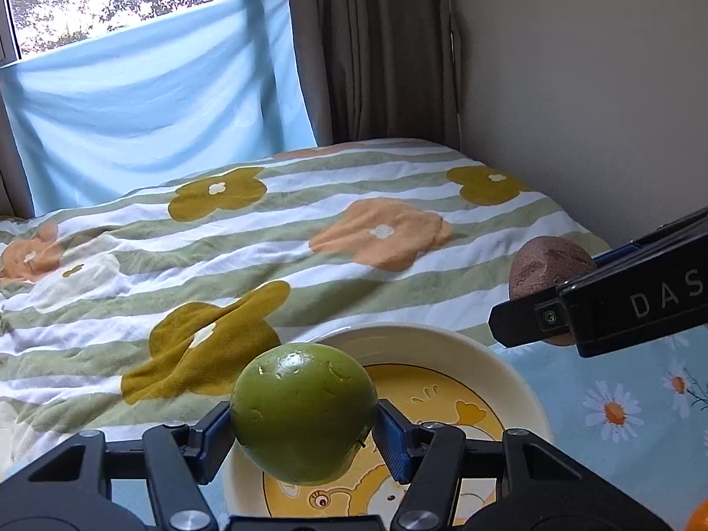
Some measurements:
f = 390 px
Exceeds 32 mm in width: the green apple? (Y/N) Y
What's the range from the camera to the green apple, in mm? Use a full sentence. The camera depth at the green apple is 116 mm.
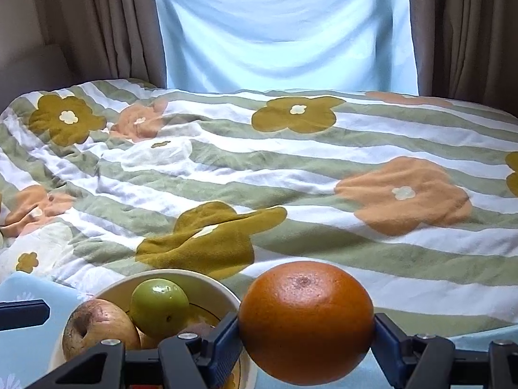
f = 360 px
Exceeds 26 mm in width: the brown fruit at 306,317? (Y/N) Y
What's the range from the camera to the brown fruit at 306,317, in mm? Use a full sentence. The camera depth at the brown fruit at 306,317 is 117 mm.
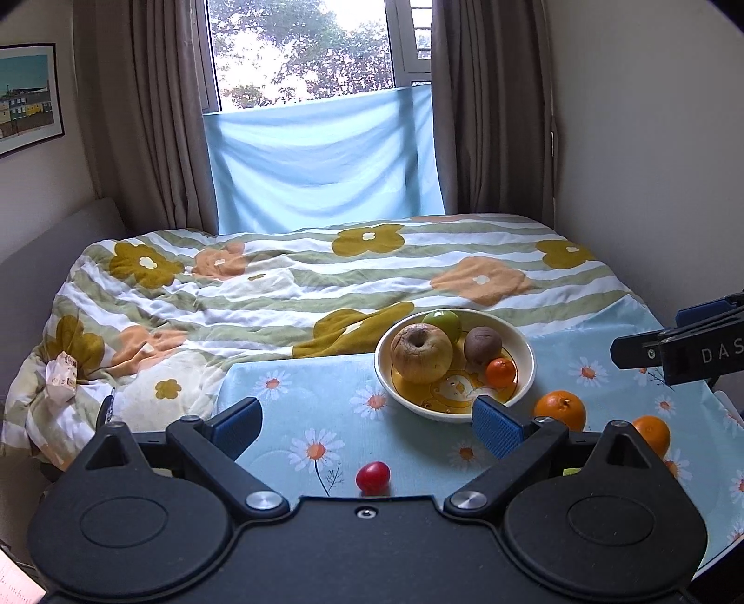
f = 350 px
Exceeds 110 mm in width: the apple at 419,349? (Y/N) N
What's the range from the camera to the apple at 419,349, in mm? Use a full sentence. The camera depth at the apple at 419,349 is 388 mm.
